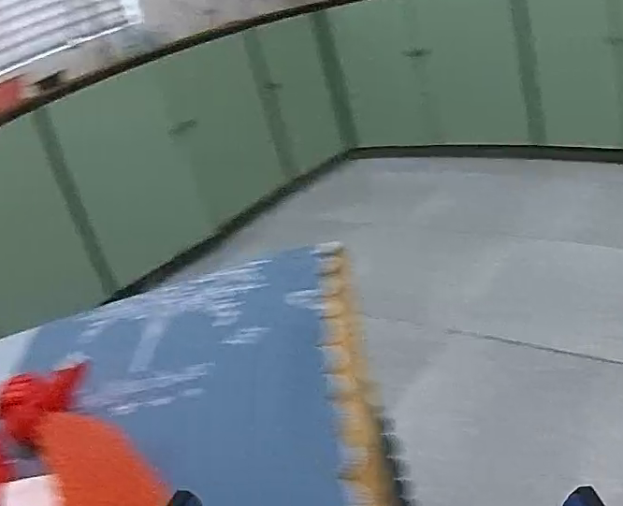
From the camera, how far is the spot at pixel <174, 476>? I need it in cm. 32.8 centimeters
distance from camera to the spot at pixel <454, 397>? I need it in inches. 41.8 inches
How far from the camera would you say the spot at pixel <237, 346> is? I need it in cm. 44.6 centimeters
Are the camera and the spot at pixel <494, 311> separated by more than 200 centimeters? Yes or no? no
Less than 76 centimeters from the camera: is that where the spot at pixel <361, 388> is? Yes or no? yes
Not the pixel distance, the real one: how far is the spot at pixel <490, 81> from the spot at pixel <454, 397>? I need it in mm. 1513 millimeters
